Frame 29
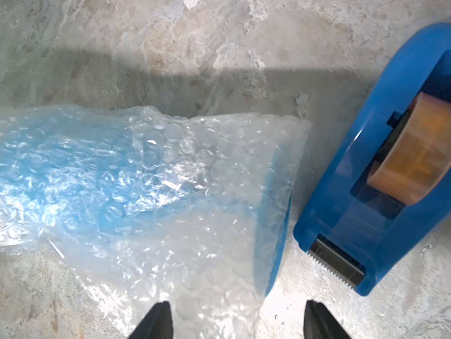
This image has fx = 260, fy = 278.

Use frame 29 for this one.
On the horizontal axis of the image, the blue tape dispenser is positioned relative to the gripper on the right.
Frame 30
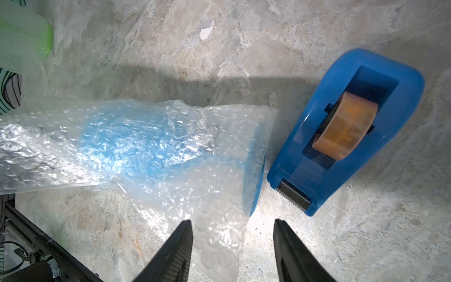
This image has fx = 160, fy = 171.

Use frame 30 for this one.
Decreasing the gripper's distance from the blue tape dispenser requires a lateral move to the right.
